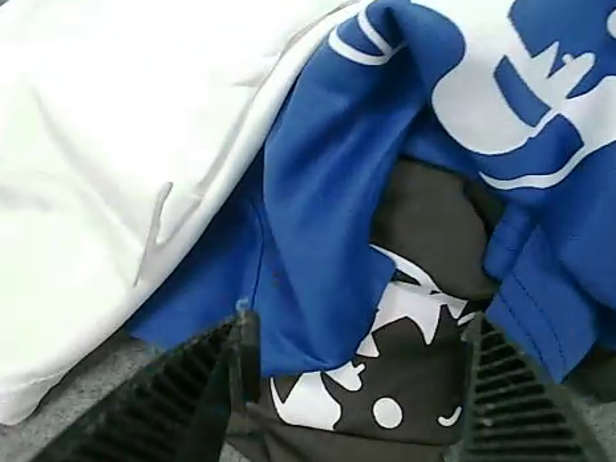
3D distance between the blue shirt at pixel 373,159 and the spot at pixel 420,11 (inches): 2
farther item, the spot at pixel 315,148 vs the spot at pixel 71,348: spot at pixel 71,348
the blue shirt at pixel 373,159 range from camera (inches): 7
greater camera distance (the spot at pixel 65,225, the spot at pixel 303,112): spot at pixel 65,225
